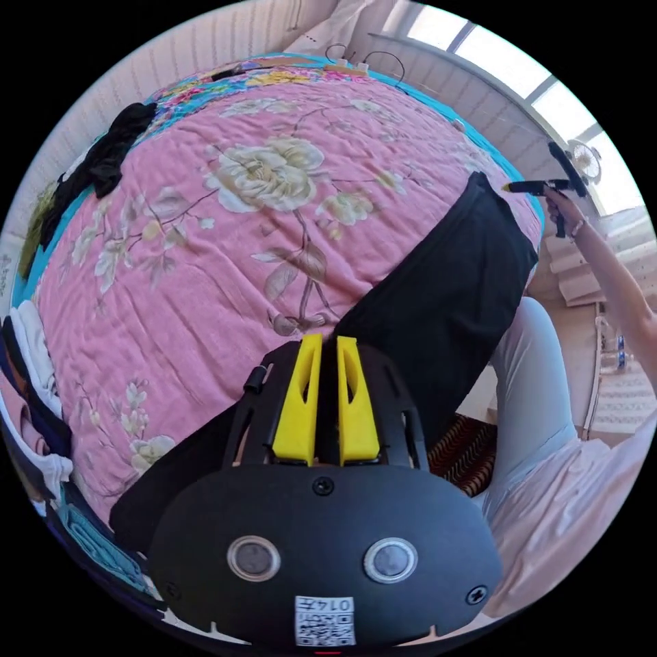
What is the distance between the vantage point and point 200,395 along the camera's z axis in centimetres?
19.0

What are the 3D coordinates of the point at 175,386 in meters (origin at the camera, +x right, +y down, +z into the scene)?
(-0.190, 0.062, 0.185)

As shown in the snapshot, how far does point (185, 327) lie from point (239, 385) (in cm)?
10.2

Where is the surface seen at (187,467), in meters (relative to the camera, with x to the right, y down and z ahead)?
(-0.180, 0.167, 0.166)

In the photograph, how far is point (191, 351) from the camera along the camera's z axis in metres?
0.197

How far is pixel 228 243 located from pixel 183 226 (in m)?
0.092

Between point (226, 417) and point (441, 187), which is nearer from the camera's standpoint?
point (226, 417)

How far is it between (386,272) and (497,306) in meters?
0.240

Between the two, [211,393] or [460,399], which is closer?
[211,393]

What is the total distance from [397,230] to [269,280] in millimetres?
196

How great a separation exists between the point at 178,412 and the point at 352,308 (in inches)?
9.98

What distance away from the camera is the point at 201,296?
0.685 feet

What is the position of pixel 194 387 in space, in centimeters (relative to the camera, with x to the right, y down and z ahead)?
(-16.3, 6.2, 19.0)

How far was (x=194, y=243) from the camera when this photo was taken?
214 mm

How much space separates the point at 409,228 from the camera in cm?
25.5

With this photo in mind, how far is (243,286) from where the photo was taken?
21.8 centimetres

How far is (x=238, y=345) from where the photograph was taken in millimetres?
207

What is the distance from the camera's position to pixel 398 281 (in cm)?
24.2

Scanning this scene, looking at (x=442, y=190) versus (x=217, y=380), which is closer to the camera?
(x=217, y=380)

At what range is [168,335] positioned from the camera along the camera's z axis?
0.194 metres

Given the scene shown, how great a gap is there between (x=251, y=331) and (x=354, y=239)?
179 mm
